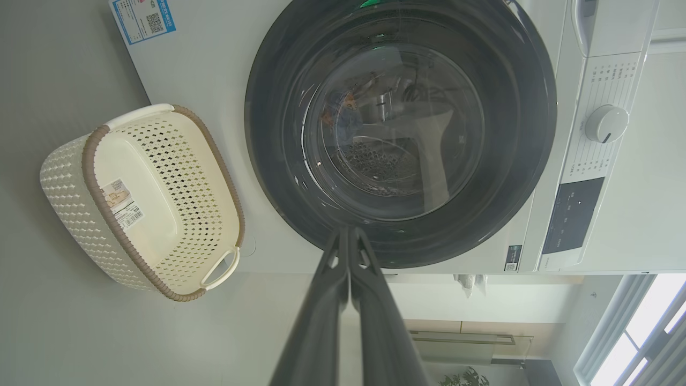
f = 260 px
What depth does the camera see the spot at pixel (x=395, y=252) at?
0.402 m from the camera.
